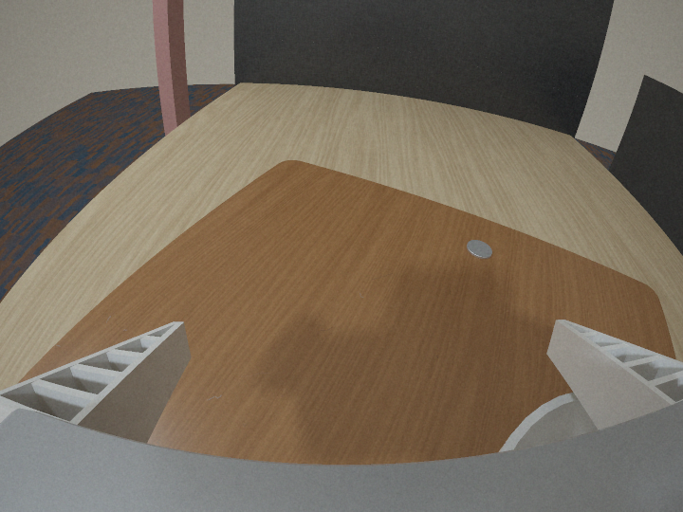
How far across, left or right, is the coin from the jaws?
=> right: 3.9 inches
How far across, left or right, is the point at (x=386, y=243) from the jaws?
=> right: 0.9 inches
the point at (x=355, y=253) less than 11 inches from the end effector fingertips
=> yes
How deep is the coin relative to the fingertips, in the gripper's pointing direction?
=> 6.7 inches
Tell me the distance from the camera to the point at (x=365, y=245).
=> 10.1 inches
